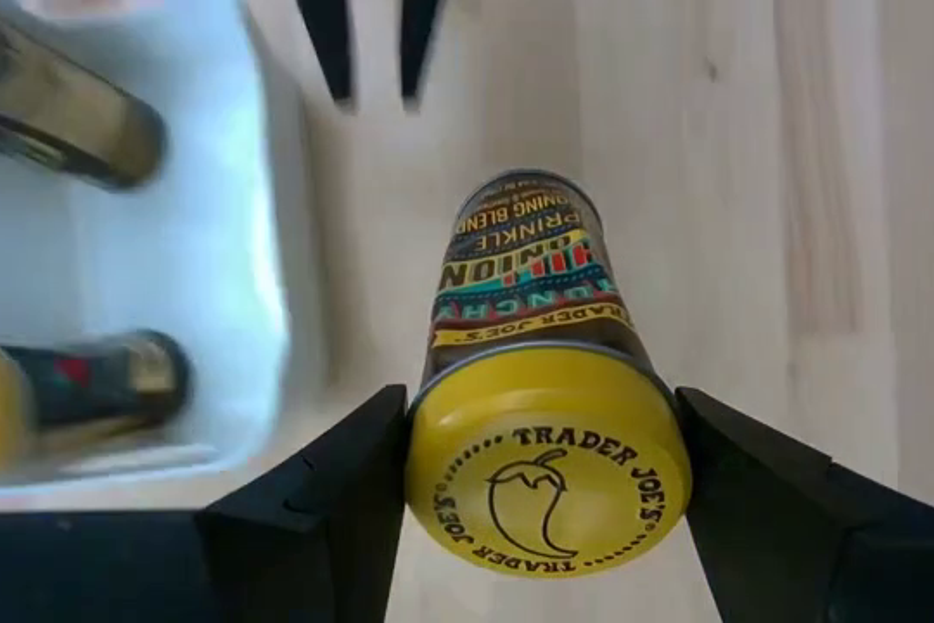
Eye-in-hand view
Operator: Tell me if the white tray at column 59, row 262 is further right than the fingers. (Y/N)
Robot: N
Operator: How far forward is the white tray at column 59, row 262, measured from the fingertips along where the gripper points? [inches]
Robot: 7 in
